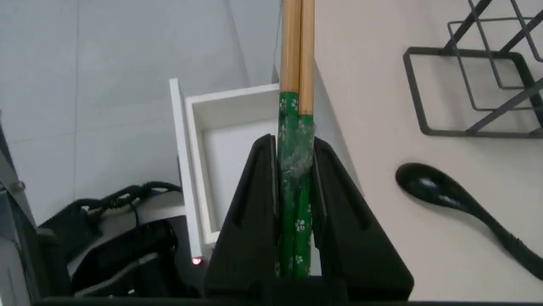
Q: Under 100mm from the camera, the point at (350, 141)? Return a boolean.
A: False
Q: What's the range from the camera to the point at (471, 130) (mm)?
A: Around 314mm.
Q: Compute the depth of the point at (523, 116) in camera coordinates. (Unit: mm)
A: Close to 342mm.
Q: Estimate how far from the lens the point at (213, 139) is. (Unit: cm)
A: About 72.8cm.
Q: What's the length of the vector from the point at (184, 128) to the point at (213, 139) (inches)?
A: 6.5in
